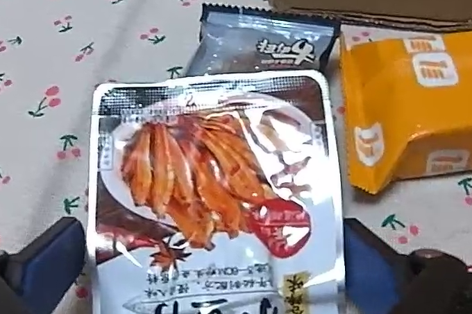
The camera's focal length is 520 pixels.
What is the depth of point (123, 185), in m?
0.149
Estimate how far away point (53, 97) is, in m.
0.216
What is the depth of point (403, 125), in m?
0.162
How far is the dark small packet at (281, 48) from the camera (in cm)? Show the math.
Real span ≈ 5.1 cm
Edges: (199, 40), (329, 53)
Apparent span = √((329 − 199)² + (53 − 40)²) = 131 px
Distance from the camera = focal length × real span / apparent span = 520 × 5.1 / 131 = 20.2 cm
